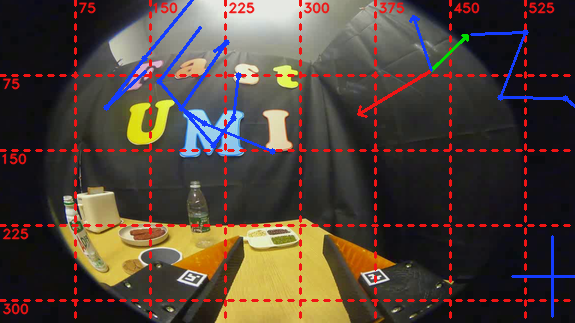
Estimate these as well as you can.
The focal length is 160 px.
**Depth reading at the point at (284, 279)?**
0.233 metres

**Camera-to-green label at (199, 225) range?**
0.396 metres

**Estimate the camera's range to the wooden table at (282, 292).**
0.191 metres

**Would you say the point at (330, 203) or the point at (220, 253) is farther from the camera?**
The point at (330, 203)

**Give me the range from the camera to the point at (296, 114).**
1.081 metres

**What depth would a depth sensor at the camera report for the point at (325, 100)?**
1.104 metres

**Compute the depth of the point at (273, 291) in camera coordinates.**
0.193 metres

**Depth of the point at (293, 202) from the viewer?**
0.968 metres

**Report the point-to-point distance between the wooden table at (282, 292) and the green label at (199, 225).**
0.326 metres

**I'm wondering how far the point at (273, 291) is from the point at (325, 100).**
1.231 metres

